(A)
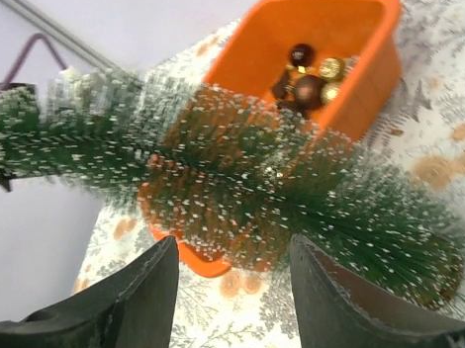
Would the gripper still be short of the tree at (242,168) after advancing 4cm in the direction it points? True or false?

true

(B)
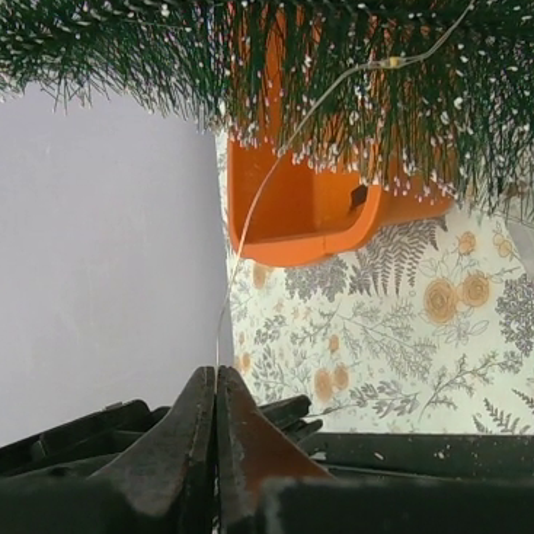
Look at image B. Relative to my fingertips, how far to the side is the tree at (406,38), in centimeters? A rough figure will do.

right 5cm

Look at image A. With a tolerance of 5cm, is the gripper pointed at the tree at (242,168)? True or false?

true

